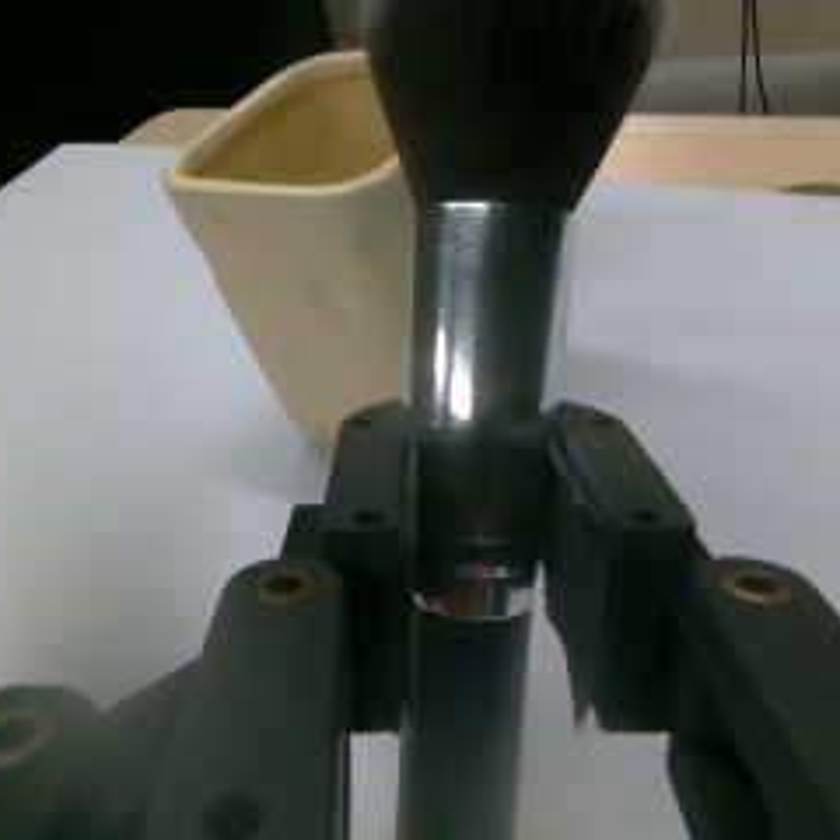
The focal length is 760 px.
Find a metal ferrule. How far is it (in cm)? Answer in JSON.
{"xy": [488, 334], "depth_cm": 7.9}
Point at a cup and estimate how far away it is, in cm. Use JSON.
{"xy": [281, 218], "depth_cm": 19.0}
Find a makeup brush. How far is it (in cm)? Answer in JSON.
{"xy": [509, 78], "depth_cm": 7.1}
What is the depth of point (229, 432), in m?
0.297
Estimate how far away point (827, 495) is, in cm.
20.9
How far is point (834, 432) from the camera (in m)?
0.222
